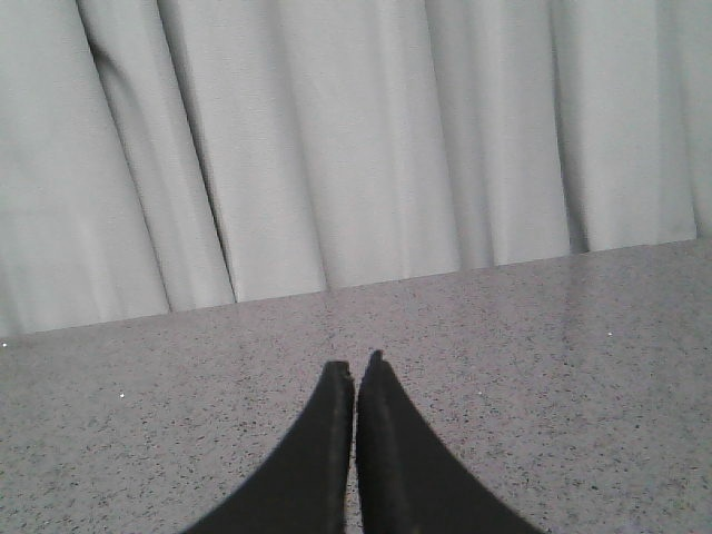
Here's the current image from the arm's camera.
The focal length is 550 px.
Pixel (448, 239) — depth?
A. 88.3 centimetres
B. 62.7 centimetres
B. 62.7 centimetres
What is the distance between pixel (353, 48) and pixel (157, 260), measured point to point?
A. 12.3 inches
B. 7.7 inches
A. 12.3 inches
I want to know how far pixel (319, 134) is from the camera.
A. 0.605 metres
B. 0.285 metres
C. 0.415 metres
A. 0.605 metres
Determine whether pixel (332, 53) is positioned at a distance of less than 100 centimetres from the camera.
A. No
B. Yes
B. Yes
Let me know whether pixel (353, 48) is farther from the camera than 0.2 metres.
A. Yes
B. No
A. Yes
